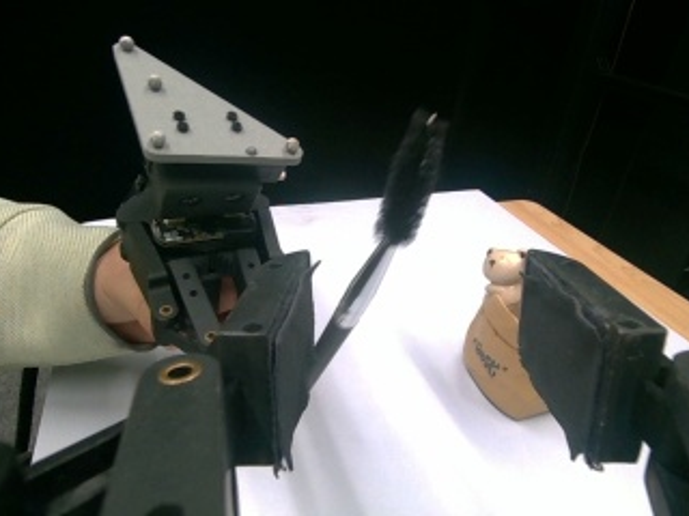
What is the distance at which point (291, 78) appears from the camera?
3.171ft

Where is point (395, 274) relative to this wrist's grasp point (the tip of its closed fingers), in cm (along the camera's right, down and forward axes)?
(3.4, 0.9, 34.8)

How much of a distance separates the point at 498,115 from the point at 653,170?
51.5cm

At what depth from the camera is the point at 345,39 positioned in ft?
3.180

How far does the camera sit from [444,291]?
44.2 centimetres

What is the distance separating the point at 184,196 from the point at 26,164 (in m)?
0.872

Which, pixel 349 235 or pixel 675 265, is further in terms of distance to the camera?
pixel 675 265

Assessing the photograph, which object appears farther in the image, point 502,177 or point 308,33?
point 502,177

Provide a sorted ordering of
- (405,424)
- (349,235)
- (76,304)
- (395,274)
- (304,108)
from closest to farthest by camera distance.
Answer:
(76,304) < (405,424) < (395,274) < (349,235) < (304,108)

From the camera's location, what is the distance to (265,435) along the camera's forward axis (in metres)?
0.072

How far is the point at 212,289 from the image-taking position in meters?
0.238

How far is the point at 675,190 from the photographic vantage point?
133.4 cm

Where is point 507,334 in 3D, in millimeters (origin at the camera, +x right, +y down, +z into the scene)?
(104, 49, 293)

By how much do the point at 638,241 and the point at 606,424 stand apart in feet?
5.451

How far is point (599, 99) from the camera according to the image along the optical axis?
4.337 feet

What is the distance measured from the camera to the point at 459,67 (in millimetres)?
1134

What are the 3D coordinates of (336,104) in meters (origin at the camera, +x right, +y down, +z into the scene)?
(-0.015, -0.341, 1.038)

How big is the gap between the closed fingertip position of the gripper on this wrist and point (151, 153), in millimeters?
118

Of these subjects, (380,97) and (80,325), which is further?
(380,97)

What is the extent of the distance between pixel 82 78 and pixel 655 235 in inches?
61.90

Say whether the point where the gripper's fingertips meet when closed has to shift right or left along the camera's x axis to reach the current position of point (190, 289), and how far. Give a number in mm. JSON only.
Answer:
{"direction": "left", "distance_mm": 83}

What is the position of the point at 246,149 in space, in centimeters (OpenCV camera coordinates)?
(-3.9, -4.4, 19.3)

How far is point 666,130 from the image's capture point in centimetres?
127.9

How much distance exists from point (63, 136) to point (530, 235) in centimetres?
83.2

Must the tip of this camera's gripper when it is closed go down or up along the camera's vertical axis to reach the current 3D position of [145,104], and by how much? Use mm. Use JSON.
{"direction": "up", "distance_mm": 68}

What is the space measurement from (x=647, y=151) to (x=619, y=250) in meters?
0.339

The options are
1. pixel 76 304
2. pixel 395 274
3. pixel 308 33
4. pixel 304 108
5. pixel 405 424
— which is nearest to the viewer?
pixel 76 304
